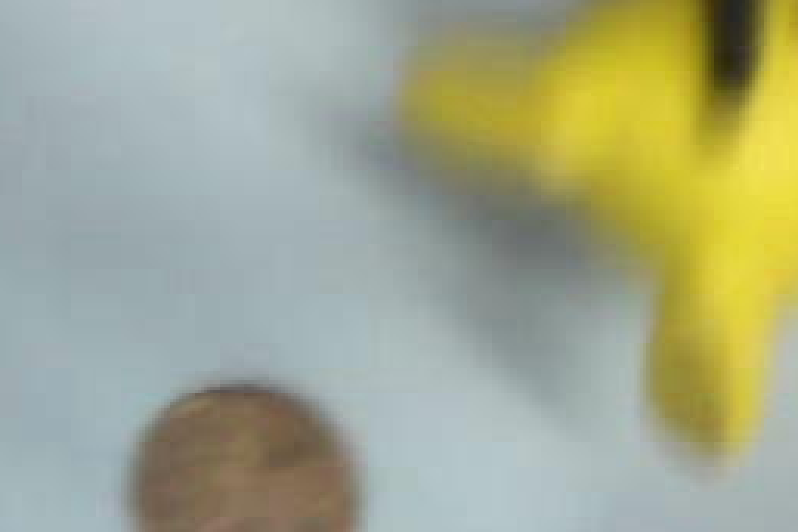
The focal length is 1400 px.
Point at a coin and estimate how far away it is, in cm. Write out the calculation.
Position in the image: (245, 487)
Endpoints: (134, 504), (357, 504)
Apparent size = 357 - 134 = 223 px
Real size ~ 1.9 cm
Depth = focal length * real size / apparent size = 1400 * 1.9 / 223 = 11.9 cm
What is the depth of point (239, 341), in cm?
11.8
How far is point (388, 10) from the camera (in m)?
0.115
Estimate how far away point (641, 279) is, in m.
0.111
